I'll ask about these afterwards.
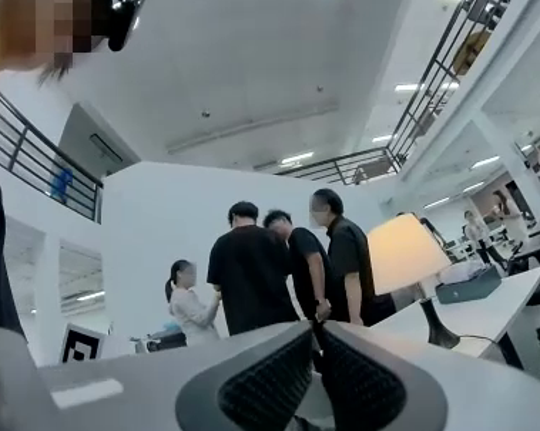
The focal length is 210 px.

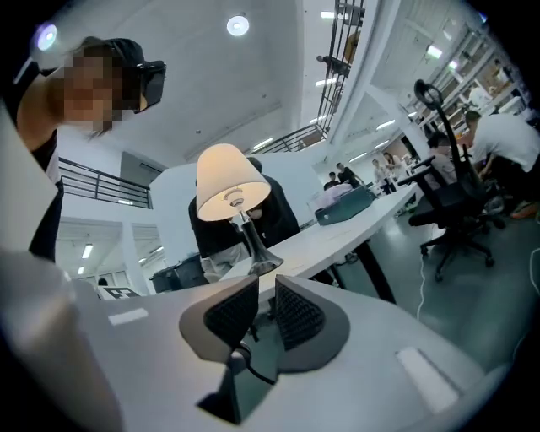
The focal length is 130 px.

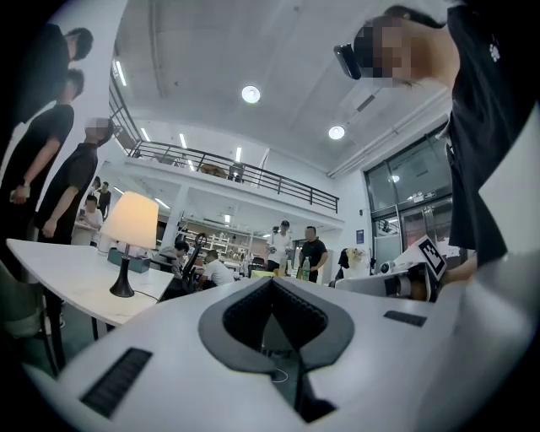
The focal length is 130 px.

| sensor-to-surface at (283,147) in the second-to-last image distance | 4.28m. |
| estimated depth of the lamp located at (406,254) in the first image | 0.42m. |
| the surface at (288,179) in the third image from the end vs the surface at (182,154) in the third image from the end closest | The surface at (288,179) in the third image from the end. |
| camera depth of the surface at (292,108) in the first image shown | 5.79m. |
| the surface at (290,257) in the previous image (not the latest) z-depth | 0.33m. |
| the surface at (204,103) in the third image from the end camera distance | 5.23m. |
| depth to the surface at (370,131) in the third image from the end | 6.33m. |
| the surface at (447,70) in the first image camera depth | 2.26m. |
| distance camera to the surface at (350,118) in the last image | 3.14m. |
